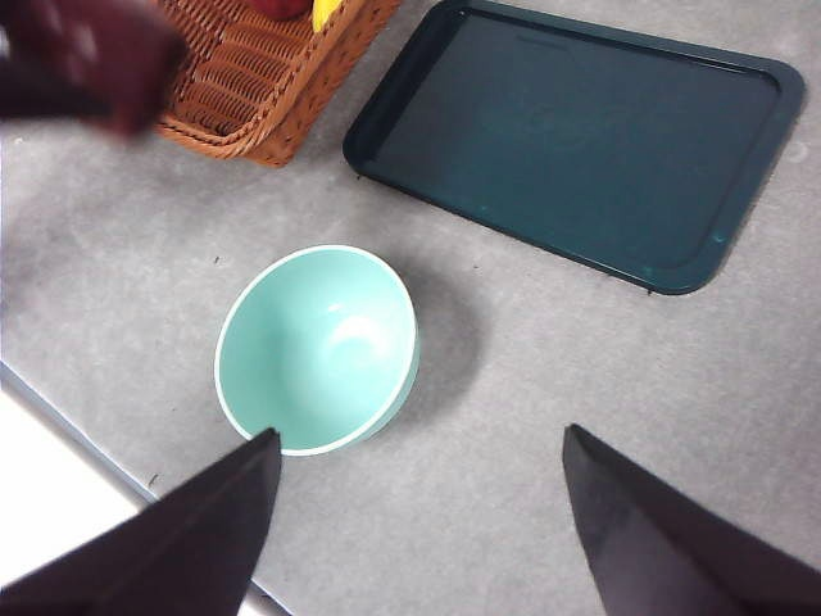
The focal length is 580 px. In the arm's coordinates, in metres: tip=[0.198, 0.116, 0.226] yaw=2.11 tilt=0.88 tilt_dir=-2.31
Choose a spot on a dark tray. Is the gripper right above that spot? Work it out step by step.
Dark tray: pixel (577, 143)
Spot straight below the gripper: (552, 534)
Error right in the picture ≈ 0.041 m
Error up in the picture ≈ 0.232 m
Picture right, in the arm's axes = (cos(yaw), sin(yaw)) = (cos(2.11), sin(2.11)) = (-0.513, 0.858)
Picture up, in the arm's axes = (-sin(yaw), cos(yaw)) = (-0.858, -0.513)
Move = error right × picture right + error up × picture up = 0.041 × (-0.513, 0.858) + 0.232 × (-0.858, -0.513) = (-0.220, -0.084) m
New position = tip + move = (0.198, 0.116) + (-0.220, -0.084) = (-0.022, 0.032) m
Length of the move = √((-0.220)² + (-0.084)²) = 0.235 m
Lined up (within 0.02 m)? 0.235 ≥ 0.02, so no
